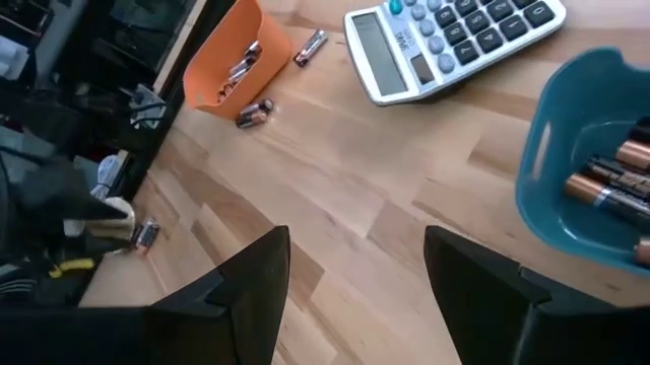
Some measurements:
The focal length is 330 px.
Input: If air were blown at the calculator @ 423,42 from the photo's middle outward, which way would the calculator @ 423,42 be pushed, left or right?
Output: Right
Input: If the hand sits mid-frame, which side of it, left or right, has less room to spare because of the teal bowl @ 594,99?
Output: Right
